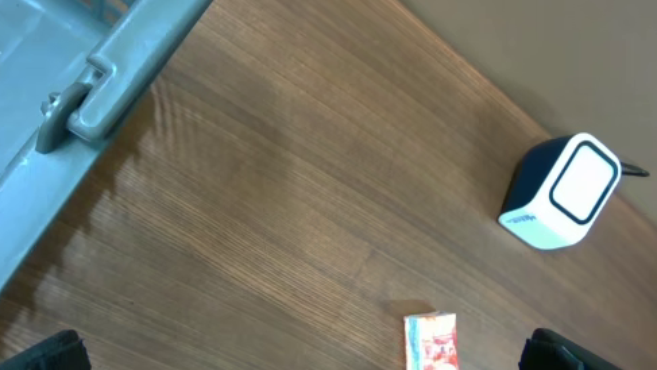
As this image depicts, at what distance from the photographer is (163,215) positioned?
15.03 inches

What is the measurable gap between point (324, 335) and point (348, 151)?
0.624 feet

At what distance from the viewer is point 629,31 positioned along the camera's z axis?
0.45 m

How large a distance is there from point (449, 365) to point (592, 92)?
14.05 inches

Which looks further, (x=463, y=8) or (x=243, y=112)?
(x=463, y=8)

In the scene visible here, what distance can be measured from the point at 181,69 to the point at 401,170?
25.4 centimetres

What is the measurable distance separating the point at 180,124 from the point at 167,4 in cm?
20.5

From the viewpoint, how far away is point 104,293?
35.1cm

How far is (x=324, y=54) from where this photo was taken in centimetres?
48.1

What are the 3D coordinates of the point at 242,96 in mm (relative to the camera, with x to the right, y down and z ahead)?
(-86, -87, 432)

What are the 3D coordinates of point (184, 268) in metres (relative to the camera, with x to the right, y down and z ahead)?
(-0.128, 0.074, 0.381)

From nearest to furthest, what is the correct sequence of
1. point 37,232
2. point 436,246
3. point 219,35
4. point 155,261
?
point 37,232
point 155,261
point 219,35
point 436,246

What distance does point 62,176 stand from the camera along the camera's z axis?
7.97 inches

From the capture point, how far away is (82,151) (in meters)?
0.20

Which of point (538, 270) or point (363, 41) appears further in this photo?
point (538, 270)

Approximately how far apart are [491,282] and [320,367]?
9.25 inches

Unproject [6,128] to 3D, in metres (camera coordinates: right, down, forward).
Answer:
(-0.261, -0.045, 0.342)

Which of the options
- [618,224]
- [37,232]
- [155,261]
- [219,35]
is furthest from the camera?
[618,224]

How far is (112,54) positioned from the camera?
0.638 ft

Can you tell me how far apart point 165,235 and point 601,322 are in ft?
1.86

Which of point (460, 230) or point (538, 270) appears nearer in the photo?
point (460, 230)

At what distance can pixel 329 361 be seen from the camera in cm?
42.2

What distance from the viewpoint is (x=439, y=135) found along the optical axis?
20.78 inches
